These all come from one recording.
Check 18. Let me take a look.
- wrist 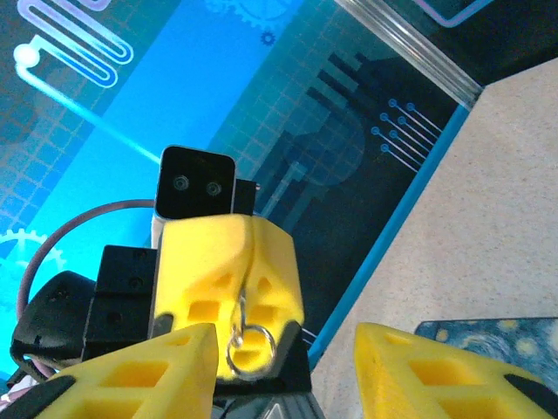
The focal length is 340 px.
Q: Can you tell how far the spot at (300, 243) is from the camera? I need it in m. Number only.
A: 0.738
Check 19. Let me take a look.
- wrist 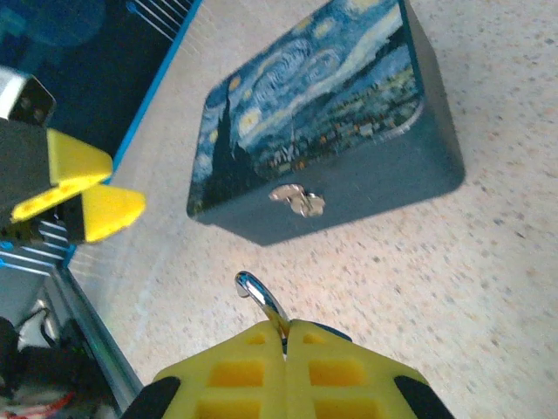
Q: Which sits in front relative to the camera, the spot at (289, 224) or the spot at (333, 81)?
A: spot at (333, 81)
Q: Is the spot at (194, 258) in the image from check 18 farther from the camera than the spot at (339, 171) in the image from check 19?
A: no
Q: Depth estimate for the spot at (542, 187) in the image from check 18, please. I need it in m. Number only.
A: 0.437
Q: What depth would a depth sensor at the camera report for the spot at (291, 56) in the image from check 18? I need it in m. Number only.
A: 0.717
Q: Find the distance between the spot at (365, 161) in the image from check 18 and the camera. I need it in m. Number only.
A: 0.757
